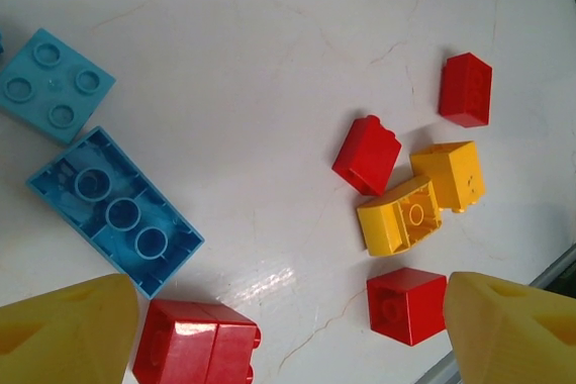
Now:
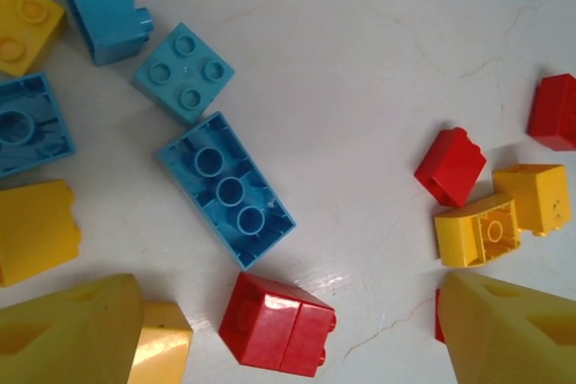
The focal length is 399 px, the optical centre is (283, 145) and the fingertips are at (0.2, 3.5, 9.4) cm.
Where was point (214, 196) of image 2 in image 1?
[105, 222]
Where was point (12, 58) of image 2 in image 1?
out of view
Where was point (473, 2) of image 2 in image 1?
out of view
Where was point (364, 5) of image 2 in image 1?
out of view
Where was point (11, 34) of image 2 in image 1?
out of view
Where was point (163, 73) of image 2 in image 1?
[22, 89]
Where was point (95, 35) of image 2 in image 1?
out of view
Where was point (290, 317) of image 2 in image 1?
[207, 342]
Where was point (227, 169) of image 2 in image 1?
[116, 190]
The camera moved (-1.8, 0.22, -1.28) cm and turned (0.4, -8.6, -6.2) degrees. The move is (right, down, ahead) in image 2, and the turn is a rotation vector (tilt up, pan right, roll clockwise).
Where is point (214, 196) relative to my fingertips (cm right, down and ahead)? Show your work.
In image 1: (105, 222)
Lens distortion: small
Corrected for the turn = (105, 222) rotated by (-0.4, 8.6, 6.2) degrees = (166, 205)
Parallax in x = 166 - 214 = -48 px
Pixels from centre = 166 - 283 = -117 px
Depth = (focal length * move right - pixels from centre * move ahead) / parallax = (399 * (-1.8) - (-117) * (-1.28)) / (-48) = (-718.2 - 149.76) / (-48) = -867.96 / (-48) = 18.1 cm
Right of the camera = (x - centre x) * depth / focal length = (214 - 283) * 18.1 / 399 = -3.1 cm
Down from the camera = (y - centre y) * depth / focal length = (196 - 145) * 18.1 / 399 = 2.3 cm
From the fingertips = (right, down, depth) - fingertips = (-3.1, 2.3, 18.1) - (0.2, 3.5, 9.4) = (-3.3, -1.2, 8.7) cm
Between the fingers? no
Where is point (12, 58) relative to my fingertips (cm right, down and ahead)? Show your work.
In image 1: out of view, so can't triangulate
Estimated depth: about 13.8 cm
Right of the camera: about -9.5 cm
Down from the camera: about -3.1 cm
From the fingertips = (right, down, depth) - fingertips = (-9.5, -3.1, 13.8) - (0.2, 3.5, 9.4) = (-9.7, -6.6, 4.4) cm
Between the fingers? no
